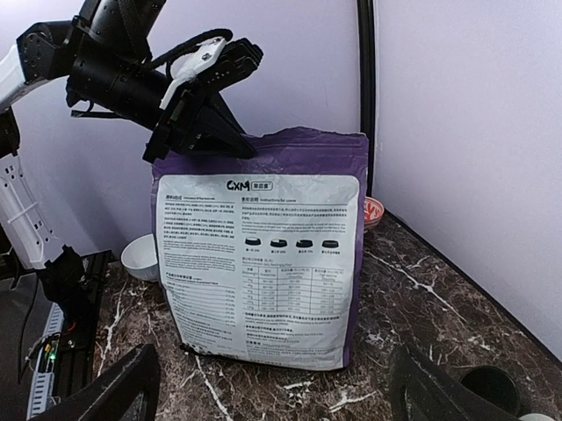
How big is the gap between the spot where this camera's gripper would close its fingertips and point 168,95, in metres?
0.22

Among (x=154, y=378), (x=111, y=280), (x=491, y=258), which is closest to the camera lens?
(x=154, y=378)

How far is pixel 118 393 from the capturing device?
65 millimetres

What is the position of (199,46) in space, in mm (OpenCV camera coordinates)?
(-60, -137, 219)

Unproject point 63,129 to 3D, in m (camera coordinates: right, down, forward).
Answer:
(-0.464, -0.182, 0.541)

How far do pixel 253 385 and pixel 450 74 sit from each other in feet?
2.09

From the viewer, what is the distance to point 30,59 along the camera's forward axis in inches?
8.07

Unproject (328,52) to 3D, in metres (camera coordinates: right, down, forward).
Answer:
(0.136, -0.385, 0.651)

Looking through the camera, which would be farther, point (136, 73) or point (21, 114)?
point (21, 114)

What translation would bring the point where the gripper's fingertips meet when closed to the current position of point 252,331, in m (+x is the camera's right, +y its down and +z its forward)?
(-0.026, 0.099, 0.263)

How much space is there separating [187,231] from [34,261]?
1.004 feet

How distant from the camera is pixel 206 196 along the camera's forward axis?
0.34 meters

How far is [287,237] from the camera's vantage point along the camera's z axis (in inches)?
12.81

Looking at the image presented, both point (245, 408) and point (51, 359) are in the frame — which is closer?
point (245, 408)

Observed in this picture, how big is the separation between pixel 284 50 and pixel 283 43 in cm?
1.7

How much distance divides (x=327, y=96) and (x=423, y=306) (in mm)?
529

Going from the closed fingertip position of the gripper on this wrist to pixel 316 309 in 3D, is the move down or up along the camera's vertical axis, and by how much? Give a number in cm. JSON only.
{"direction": "down", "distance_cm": 6.0}

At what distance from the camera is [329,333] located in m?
0.34

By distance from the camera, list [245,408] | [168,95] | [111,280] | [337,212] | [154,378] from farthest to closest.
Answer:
[111,280] > [245,408] > [337,212] > [168,95] > [154,378]

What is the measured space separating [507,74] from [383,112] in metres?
0.37

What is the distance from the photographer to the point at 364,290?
1.716 feet

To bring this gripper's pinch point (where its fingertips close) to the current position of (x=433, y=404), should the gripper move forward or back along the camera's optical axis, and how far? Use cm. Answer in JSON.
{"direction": "back", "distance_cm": 3.2}

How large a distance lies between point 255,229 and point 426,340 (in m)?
0.33

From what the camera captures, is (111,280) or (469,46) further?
(111,280)

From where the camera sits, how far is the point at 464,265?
0.54 metres

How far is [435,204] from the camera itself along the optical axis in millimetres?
598

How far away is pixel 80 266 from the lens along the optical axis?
0.47m
